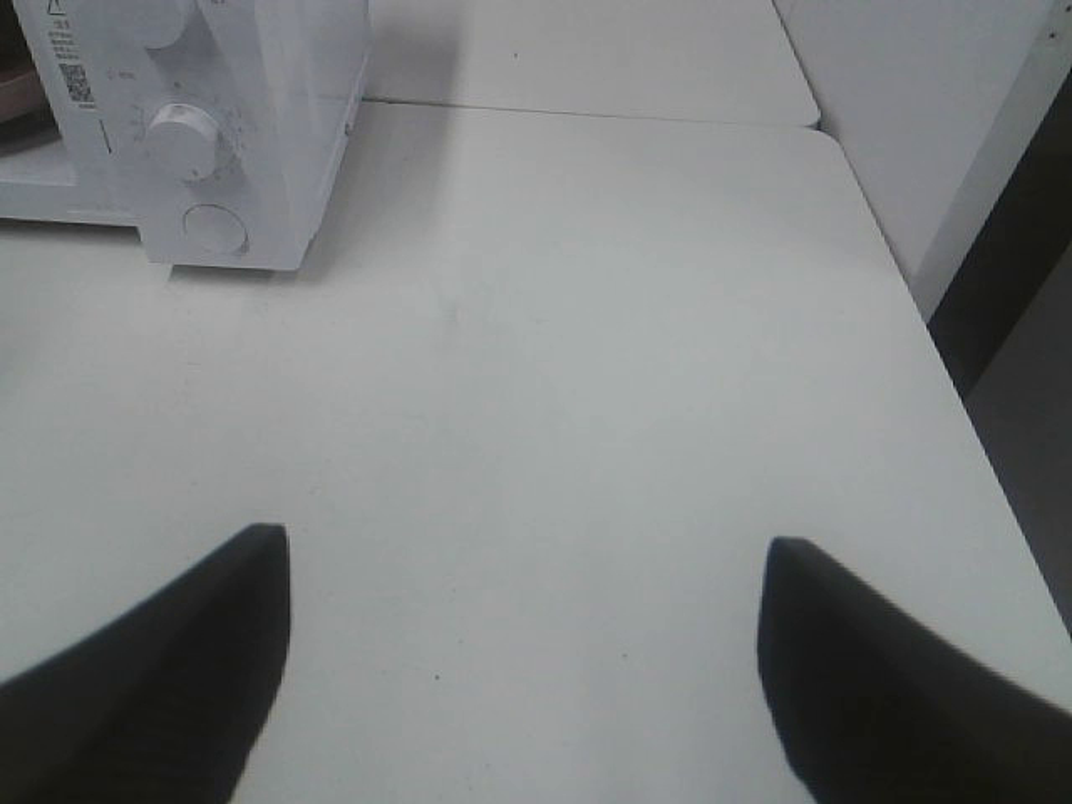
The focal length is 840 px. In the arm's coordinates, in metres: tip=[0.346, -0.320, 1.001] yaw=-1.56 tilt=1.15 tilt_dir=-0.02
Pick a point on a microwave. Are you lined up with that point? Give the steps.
Microwave: pixel (218, 118)
Going straight down, the gripper lands: below the image
Gap right in the image ≈ -0.150 m
Gap up in the image ≈ 0.343 m
Image right, in the arm's axes = (cos(yaw), sin(yaw)) = (cos(-1.56), sin(-1.56)) = (0.011, -1.000)
Image up, in the arm's axes = (-sin(yaw), cos(yaw)) = (1.000, 0.011)
Move = gap right × image right + gap up × image up = -0.150 × (0.011, -1.000) + 0.343 × (1.000, 0.011) = (0.341, 0.154) m
Target = tip + move = (0.346, -0.320) + (0.341, 0.154) = (0.687, -0.166) m
Length of the move = √(0.341² + 0.154²) = 0.374 m
Lined up (within 0.02 m)? 0.374 ≥ 0.02, so no
